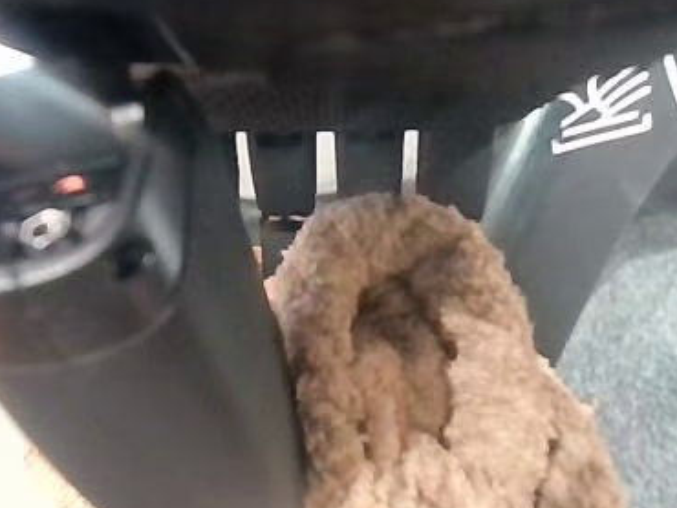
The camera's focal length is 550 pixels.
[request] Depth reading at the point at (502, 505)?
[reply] 3.1 inches.
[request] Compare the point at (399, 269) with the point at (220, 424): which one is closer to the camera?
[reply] The point at (220, 424) is closer to the camera.
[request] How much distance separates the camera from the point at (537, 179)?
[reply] That's 6.7 inches.
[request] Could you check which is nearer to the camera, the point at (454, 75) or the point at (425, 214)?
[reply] the point at (454, 75)
